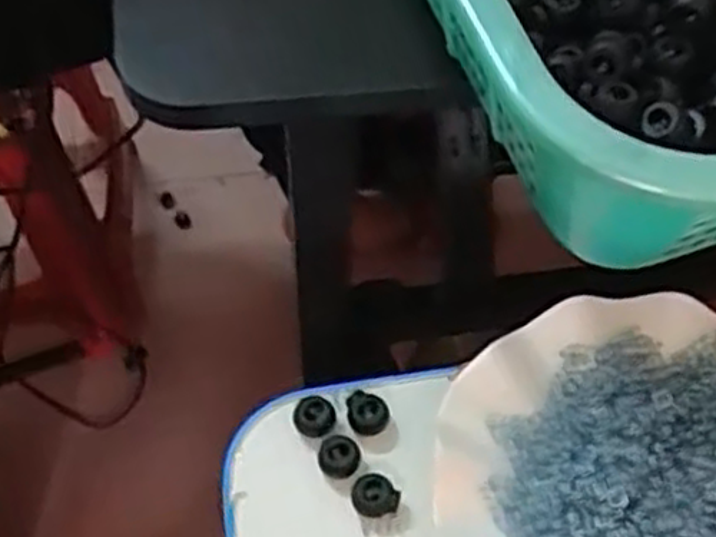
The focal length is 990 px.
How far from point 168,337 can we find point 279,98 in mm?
1025

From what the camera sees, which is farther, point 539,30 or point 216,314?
point 216,314

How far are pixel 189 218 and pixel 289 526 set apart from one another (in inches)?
36.61

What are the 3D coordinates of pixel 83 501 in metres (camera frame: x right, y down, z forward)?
(-0.296, 0.253, 1.095)

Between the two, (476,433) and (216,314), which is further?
(216,314)

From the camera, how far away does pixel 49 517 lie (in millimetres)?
1084

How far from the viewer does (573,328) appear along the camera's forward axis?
43.0 cm

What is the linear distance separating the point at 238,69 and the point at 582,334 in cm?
18.7

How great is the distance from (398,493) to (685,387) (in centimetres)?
12.9

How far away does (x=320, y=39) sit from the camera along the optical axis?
1.420 ft

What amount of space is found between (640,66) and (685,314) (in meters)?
0.13

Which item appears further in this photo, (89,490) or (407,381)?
(89,490)

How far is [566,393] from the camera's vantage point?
1.382 ft

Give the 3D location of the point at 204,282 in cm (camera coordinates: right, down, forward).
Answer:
(-20.3, 1.9, 132.9)

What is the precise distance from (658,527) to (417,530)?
0.318 feet

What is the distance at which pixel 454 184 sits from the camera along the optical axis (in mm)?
572

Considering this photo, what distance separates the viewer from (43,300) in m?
1.07

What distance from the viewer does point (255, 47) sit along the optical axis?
42.9 centimetres

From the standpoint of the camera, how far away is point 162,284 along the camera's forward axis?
4.358 feet

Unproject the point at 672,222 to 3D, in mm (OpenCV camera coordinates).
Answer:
(105, -15, 325)

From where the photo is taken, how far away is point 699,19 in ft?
1.18

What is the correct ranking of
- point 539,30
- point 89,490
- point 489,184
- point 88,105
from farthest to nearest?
point 88,105 > point 89,490 > point 489,184 > point 539,30

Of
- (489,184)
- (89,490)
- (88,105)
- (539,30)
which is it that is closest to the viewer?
(539,30)
